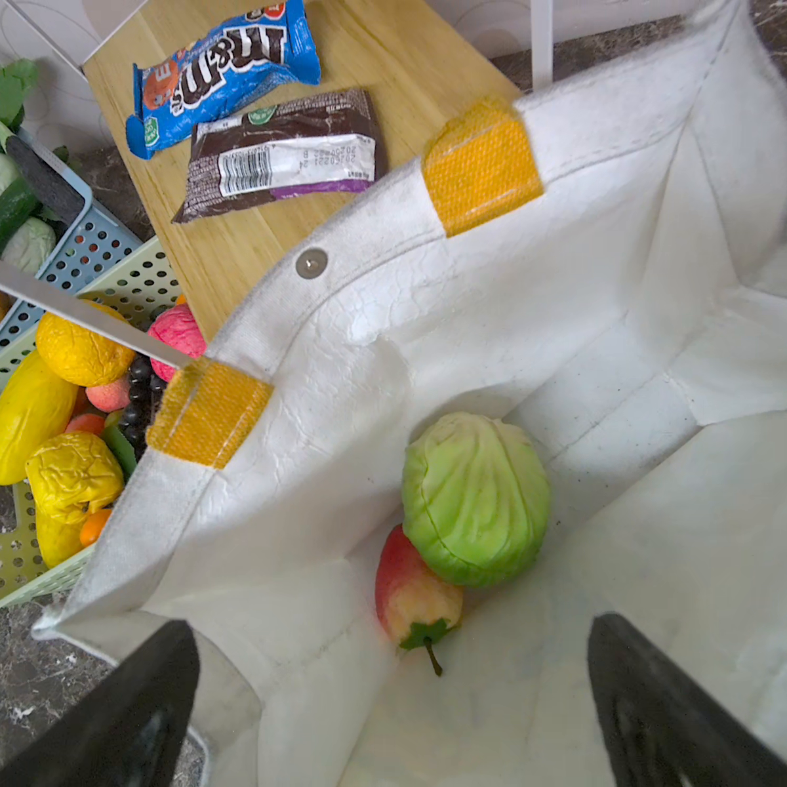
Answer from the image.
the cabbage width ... 8.7 centimeters
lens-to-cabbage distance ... 24.0 centimeters
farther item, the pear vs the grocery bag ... the pear
